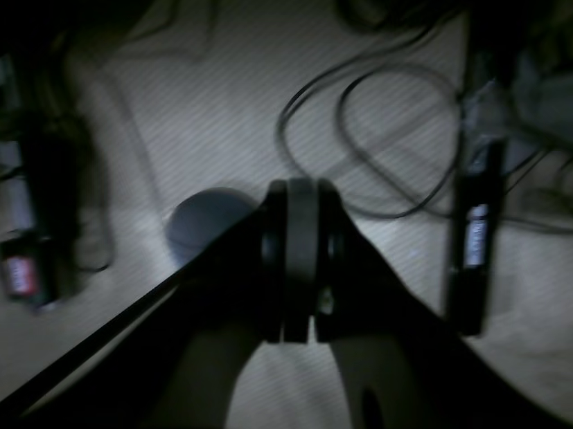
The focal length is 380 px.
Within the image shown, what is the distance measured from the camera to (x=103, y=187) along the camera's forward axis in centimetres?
91.9

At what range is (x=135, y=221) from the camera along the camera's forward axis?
3.023 feet

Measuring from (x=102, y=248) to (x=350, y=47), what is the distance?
0.75m

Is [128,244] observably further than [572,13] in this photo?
Yes

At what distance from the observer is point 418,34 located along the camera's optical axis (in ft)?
2.30

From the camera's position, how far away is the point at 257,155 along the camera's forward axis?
2.696 ft

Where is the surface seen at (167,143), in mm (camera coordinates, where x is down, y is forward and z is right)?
(-158, 859, -265)

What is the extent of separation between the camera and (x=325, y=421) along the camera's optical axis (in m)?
0.91

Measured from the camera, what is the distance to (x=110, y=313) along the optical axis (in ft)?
3.29

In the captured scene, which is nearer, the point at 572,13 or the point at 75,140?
the point at 572,13

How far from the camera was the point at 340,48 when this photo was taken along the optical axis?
2.413 ft

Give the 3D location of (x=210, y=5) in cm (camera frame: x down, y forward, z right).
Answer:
(-41.6, 76.9, -14.9)

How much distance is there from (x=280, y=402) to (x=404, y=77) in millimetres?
799

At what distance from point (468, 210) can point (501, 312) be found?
247 mm

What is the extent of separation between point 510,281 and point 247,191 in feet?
1.93

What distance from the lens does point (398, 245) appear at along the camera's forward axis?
0.81m

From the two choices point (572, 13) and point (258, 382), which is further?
point (258, 382)

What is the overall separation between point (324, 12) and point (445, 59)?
9.61 inches

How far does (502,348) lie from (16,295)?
110.0 centimetres

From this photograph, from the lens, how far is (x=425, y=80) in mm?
716

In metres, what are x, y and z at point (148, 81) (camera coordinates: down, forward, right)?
(-0.287, 0.838, -0.298)
